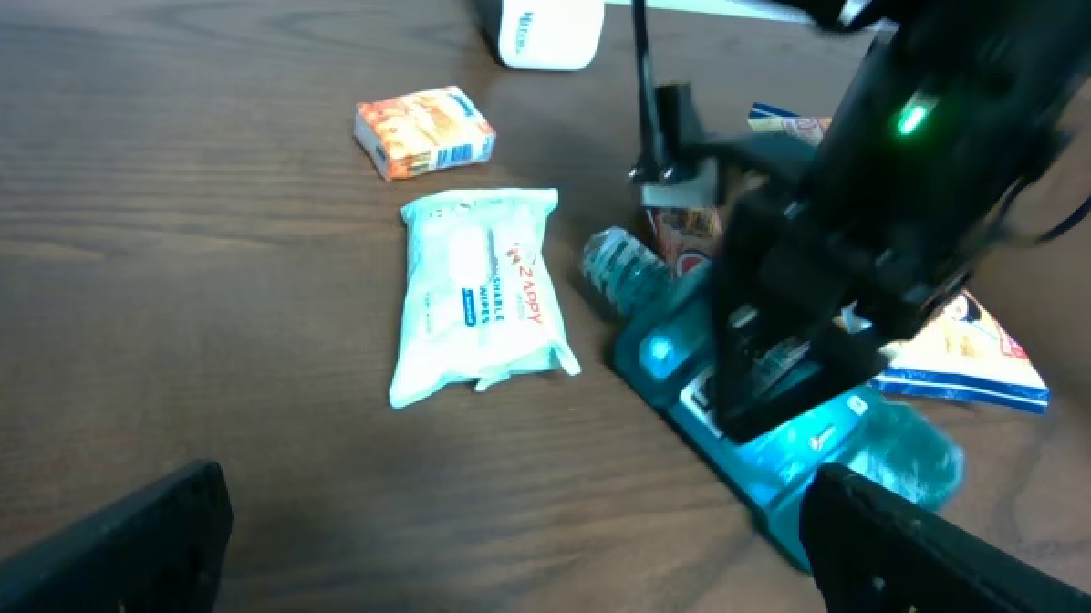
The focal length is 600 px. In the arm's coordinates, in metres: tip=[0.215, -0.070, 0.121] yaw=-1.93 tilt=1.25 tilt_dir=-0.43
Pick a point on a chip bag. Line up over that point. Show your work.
Chip bag: pixel (480, 318)
Where the gripper would land: below the image
Gap right in the image ≈ 0.011 m
Gap up in the image ≈ 0.136 m
Image right, in the arm's axes = (cos(yaw), sin(yaw)) = (cos(-1.93), sin(-1.93)) = (-0.352, -0.936)
Image up, in the arm's axes = (-sin(yaw), cos(yaw)) = (0.936, -0.352)
Move = gap right × image right + gap up × image up = 0.011 × (-0.352, -0.936) + 0.136 × (0.936, -0.352) = (0.123, -0.058) m
Target = tip + move = (0.215, -0.070) + (0.123, -0.058) = (0.338, -0.128) m
Distance to move = √(0.123² + (-0.058)²) = 0.136 m
Lined up before moving (within 0.02 m)? 0.136 ≥ 0.02, so no
